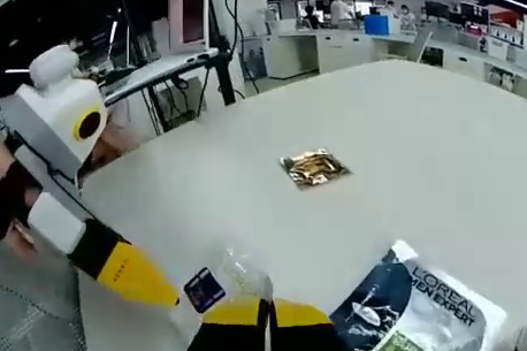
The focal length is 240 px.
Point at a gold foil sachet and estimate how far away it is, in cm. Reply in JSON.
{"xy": [314, 167], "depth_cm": 28.2}
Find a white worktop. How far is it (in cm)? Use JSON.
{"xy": [456, 146], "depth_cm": 27.0}
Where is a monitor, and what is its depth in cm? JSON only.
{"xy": [191, 14], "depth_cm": 44.5}
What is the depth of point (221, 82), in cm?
65.9
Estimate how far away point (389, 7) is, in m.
3.52
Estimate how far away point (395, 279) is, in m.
0.15
